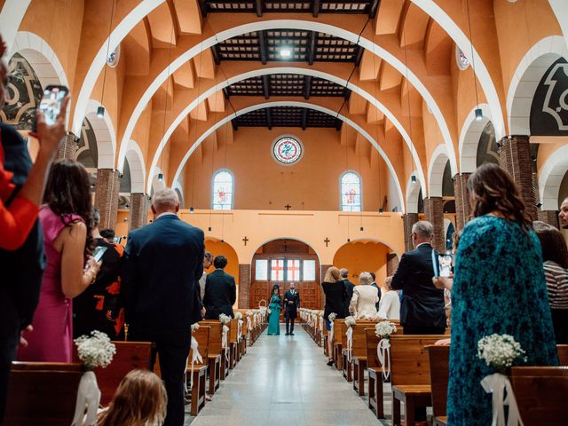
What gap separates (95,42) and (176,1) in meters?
3.47

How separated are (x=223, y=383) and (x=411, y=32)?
36.5 feet

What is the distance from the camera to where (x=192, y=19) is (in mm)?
12625

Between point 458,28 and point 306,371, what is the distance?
811 cm

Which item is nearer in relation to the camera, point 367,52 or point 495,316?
point 495,316

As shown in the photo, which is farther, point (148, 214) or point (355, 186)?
point (355, 186)

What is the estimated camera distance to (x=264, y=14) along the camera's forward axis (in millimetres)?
13219

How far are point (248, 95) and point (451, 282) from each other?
59.9ft

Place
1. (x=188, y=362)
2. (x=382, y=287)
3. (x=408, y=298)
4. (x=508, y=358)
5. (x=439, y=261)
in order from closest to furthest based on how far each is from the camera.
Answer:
(x=508, y=358)
(x=439, y=261)
(x=408, y=298)
(x=188, y=362)
(x=382, y=287)

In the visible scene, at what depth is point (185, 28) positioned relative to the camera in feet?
42.2

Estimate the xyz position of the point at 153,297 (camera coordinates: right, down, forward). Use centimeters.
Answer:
(-75, 49, 259)

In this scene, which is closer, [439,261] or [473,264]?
[473,264]

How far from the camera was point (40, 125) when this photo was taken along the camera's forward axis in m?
1.23

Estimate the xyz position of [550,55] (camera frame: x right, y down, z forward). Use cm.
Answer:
(507, -299, 848)

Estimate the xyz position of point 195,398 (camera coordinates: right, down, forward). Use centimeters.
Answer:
(-85, 179, 431)

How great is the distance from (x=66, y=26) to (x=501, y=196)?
985 centimetres

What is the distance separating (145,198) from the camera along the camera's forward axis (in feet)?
50.0

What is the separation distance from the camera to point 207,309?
656 centimetres

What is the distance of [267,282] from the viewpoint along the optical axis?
21609 millimetres

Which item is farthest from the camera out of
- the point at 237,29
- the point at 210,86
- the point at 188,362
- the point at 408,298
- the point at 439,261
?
the point at 210,86

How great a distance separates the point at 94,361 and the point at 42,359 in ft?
1.35

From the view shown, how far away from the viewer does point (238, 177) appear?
23.1 metres

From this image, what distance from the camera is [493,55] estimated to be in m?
10.0
